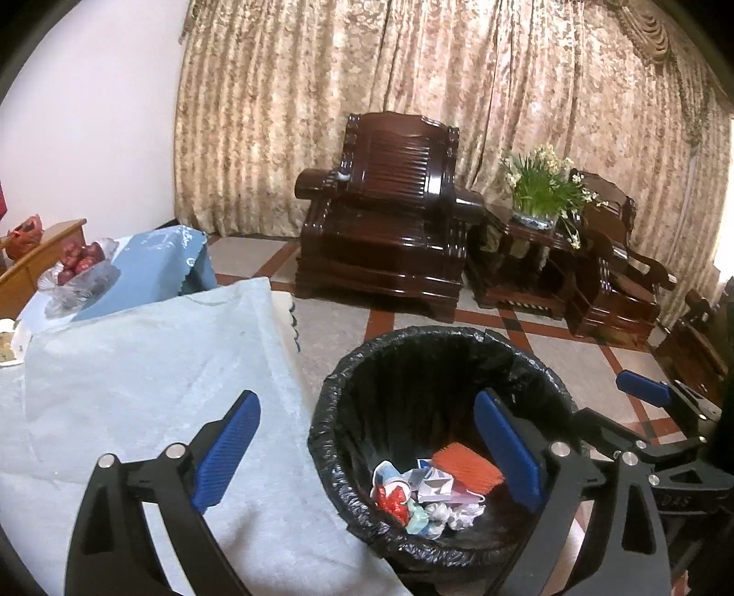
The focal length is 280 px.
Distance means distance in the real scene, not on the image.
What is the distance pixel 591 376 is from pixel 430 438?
1.17m

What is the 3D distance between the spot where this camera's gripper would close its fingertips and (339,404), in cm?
17.4

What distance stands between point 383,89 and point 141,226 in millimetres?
2002

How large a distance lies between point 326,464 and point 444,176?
1664 millimetres

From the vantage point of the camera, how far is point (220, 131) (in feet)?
5.23

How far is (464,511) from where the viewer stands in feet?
1.09

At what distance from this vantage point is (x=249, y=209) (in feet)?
6.40

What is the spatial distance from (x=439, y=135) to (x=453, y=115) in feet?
0.84

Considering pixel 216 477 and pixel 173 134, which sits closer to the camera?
pixel 216 477

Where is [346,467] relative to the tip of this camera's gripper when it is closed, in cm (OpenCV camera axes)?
(-1.9, 10.8, 10.0)

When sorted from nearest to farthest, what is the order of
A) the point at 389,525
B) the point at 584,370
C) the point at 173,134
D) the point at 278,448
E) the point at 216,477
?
the point at 216,477 < the point at 389,525 < the point at 278,448 < the point at 584,370 < the point at 173,134

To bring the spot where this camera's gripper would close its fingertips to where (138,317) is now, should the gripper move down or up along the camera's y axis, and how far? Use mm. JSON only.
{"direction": "up", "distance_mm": 25}

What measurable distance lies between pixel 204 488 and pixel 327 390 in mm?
237

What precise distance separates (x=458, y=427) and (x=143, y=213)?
239.5 centimetres

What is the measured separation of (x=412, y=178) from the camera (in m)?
1.54

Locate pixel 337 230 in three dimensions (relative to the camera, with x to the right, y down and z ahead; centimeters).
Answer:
(-13.3, -36.7, 122.8)

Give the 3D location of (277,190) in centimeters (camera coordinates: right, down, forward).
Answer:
(-66.5, -90.4, 187.6)

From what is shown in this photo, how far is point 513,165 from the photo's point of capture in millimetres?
1110

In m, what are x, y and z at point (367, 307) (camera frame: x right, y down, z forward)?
(0.001, -0.021, 1.371)

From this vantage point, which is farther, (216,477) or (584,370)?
(584,370)

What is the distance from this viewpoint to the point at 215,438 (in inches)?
3.08

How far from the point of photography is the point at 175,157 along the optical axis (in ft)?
5.53

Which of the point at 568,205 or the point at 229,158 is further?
the point at 229,158

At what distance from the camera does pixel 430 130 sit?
1420 millimetres

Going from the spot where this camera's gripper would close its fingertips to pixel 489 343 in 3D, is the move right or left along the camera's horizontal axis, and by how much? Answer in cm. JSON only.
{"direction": "right", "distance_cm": 18.1}

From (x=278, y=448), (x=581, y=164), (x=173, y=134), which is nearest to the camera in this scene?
(x=278, y=448)

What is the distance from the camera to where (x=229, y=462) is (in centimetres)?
8.1
